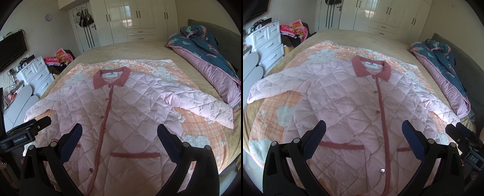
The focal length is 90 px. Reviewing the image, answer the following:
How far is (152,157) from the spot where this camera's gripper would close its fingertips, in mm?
169

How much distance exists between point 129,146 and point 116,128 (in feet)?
0.256

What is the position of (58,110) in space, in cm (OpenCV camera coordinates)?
(-32.3, 6.1, 40.9)

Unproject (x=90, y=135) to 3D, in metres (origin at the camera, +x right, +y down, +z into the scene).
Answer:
(-0.101, 0.126, 0.295)

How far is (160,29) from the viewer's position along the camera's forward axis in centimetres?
190.2

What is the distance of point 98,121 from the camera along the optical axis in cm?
34.0

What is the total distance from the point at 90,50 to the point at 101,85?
4.338 ft

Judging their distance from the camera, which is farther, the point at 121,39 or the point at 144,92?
the point at 121,39

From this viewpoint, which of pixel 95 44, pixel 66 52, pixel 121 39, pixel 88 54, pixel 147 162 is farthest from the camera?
pixel 95 44

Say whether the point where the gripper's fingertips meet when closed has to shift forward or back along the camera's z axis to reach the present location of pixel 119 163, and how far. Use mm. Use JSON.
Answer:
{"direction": "forward", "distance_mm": 83}

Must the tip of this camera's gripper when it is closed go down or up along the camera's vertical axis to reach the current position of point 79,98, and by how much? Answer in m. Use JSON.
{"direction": "up", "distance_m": 0.043}

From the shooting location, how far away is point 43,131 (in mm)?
303

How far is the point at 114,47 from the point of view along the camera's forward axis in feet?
4.221

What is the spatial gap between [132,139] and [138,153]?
1.96 inches

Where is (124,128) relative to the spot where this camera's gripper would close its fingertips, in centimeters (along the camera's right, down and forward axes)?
(1.5, 6.2, 17.3)

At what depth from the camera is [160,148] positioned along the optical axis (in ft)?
0.720

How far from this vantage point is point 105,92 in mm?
448

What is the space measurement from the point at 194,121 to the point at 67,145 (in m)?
0.408

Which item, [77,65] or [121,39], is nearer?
[77,65]

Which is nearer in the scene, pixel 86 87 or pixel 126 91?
pixel 126 91

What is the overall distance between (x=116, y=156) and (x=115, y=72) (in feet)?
1.583

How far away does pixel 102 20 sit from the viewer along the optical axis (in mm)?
1825

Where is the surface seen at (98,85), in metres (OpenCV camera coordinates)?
(-0.116, -0.073, 0.502)

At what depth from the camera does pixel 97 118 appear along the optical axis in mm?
351

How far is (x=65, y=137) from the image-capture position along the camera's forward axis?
0.074 metres

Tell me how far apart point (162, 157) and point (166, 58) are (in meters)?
0.848

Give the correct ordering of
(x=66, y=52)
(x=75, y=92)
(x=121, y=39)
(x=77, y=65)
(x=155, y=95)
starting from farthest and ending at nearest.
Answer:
(x=121, y=39) > (x=66, y=52) > (x=77, y=65) > (x=75, y=92) > (x=155, y=95)
